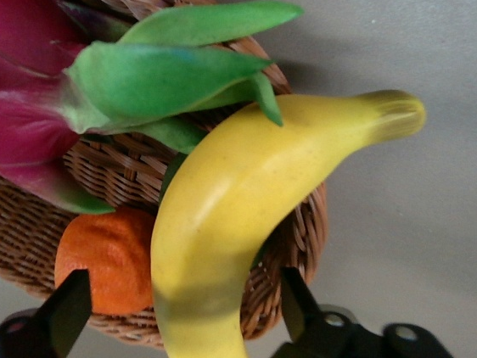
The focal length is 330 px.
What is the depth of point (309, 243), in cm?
15.0
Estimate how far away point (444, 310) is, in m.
0.224
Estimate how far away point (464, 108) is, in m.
0.171
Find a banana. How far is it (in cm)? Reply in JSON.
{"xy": [223, 206], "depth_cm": 11.0}
